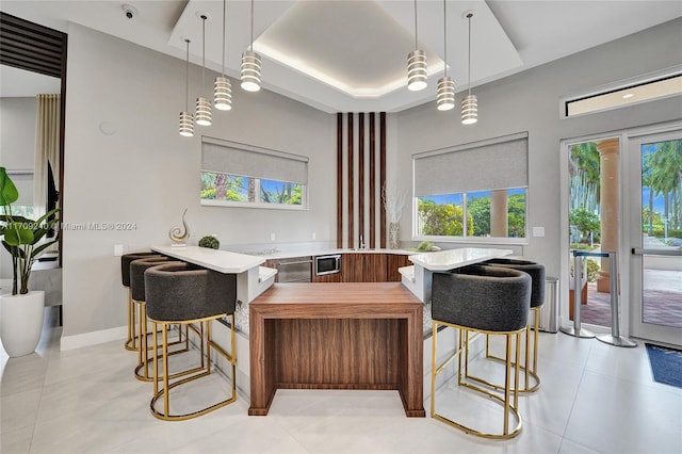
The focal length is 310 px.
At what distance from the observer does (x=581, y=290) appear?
3.61 m

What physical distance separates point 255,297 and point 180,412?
89cm

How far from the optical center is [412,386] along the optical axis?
2.02m

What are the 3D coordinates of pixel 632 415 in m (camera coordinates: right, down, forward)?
(1.90, 1.22, 2.03)

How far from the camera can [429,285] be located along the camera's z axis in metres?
2.15

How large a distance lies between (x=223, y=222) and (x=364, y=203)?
2.43 metres

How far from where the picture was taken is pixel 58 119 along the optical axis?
486 cm

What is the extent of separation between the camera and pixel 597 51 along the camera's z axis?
11.5 ft

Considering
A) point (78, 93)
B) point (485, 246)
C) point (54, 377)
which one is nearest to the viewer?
point (54, 377)

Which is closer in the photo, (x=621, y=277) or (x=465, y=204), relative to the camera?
(x=621, y=277)

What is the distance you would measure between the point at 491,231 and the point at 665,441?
3017 mm

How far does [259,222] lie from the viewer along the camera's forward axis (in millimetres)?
4719

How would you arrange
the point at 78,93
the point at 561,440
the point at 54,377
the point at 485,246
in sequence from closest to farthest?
the point at 561,440, the point at 54,377, the point at 78,93, the point at 485,246

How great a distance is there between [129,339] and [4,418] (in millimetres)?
1178

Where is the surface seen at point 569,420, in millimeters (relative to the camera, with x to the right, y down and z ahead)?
(1448, 1225, 1972)

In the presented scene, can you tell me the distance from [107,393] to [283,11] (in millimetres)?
3337

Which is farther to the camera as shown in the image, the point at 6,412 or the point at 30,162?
the point at 30,162

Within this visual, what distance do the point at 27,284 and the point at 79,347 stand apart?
806 millimetres

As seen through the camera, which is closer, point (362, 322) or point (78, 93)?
point (362, 322)

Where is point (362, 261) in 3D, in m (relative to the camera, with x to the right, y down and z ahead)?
(0.35, 0.55, 4.99)

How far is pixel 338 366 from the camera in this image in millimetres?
2326

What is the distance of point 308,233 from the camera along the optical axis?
5363mm

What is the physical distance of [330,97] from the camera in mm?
4688
